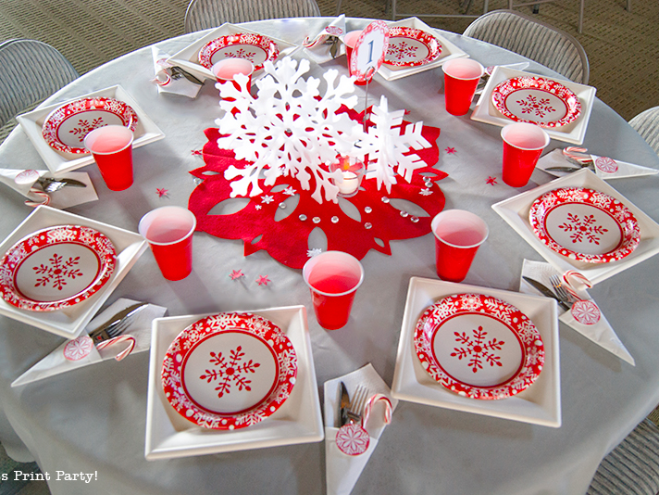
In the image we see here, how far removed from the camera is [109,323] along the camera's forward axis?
0.91 metres

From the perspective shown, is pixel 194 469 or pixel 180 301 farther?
pixel 180 301

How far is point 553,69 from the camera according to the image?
1.76 meters

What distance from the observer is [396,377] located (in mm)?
839

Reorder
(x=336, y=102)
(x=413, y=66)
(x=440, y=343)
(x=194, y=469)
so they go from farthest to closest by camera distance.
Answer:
(x=413, y=66) > (x=336, y=102) > (x=440, y=343) > (x=194, y=469)

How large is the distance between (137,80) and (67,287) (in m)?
0.78

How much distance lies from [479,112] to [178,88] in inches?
33.2

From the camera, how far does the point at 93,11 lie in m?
3.47

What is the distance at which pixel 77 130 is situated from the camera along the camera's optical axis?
1290 mm

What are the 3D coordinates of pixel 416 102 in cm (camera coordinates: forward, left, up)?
(145, -25, 41)

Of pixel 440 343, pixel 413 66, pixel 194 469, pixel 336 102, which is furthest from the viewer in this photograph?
pixel 413 66

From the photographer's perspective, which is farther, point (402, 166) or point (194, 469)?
point (402, 166)

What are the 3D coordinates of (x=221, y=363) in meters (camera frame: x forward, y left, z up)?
(0.85, 0.18, -0.19)

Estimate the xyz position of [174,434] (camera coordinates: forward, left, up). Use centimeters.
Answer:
(76, 23, -28)

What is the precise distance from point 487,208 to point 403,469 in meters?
0.63

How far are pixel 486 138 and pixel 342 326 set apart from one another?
70cm

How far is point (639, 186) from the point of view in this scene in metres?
1.20

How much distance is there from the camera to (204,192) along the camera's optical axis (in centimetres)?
120

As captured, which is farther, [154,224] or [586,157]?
[586,157]

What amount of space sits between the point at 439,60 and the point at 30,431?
1394mm

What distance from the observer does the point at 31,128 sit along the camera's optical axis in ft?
4.16

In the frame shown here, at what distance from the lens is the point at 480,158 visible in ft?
4.22

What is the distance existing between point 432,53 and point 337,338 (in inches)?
40.9
